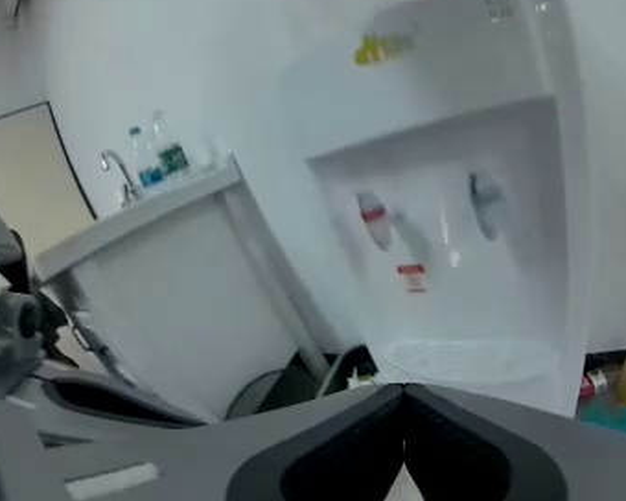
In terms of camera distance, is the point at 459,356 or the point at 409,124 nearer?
the point at 409,124

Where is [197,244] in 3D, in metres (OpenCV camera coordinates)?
(-0.280, -0.014, 0.694)

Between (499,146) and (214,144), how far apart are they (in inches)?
26.12

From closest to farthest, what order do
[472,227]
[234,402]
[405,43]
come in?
[405,43]
[472,227]
[234,402]

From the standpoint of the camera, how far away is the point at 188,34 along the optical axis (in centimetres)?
57.2

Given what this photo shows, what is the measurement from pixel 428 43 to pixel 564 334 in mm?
309

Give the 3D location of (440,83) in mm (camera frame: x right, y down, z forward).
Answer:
(90, -129, 175)

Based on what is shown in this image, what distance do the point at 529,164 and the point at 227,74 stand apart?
622 millimetres

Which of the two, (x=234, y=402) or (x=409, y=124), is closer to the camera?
(x=409, y=124)

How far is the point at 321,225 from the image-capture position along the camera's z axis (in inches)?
12.68

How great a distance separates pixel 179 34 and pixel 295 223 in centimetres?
55.4

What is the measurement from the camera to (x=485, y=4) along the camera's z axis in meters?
0.128

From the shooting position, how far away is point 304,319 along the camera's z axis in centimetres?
87.3

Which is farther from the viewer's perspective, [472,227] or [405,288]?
[405,288]

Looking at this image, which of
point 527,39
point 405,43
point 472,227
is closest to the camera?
point 527,39

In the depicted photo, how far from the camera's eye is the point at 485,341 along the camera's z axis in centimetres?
28.9

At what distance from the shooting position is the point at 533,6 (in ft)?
0.357

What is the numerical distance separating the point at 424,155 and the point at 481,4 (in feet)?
0.444

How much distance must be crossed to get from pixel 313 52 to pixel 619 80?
44.1 centimetres

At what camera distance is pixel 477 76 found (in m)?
0.155

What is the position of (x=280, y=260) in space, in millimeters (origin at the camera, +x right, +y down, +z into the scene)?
(-88, 27, 780)

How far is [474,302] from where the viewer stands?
0.277 metres

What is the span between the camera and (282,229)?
2.339ft
